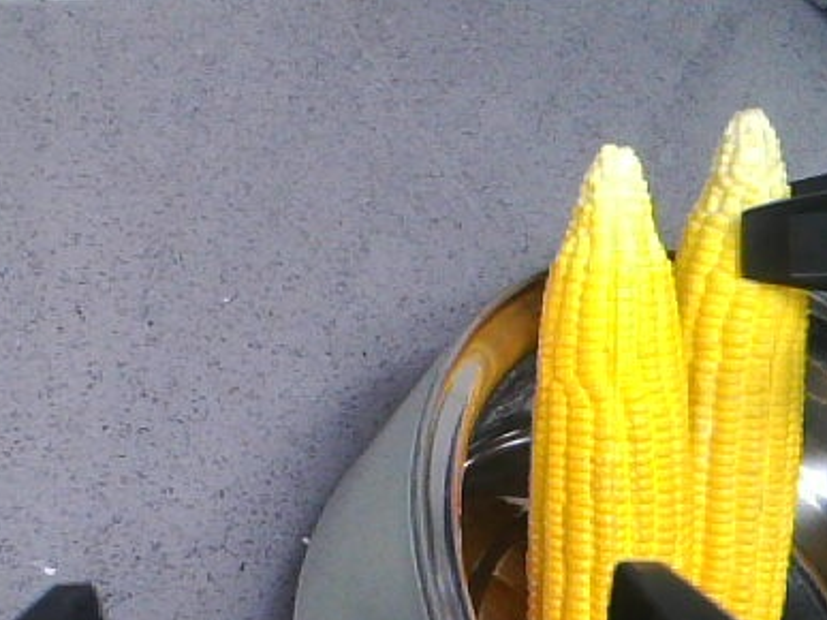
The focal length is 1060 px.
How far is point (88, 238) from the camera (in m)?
0.47
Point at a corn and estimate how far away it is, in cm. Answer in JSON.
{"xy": [612, 420], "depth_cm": 31.3}
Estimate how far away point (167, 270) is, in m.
0.47
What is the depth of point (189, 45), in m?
0.56
